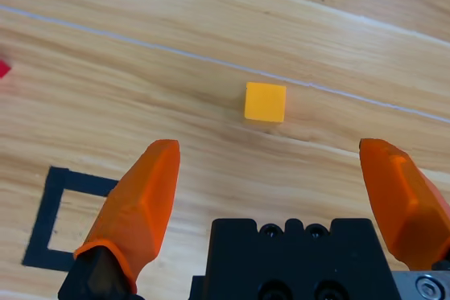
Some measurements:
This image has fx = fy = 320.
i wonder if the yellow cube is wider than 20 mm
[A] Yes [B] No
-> [A]
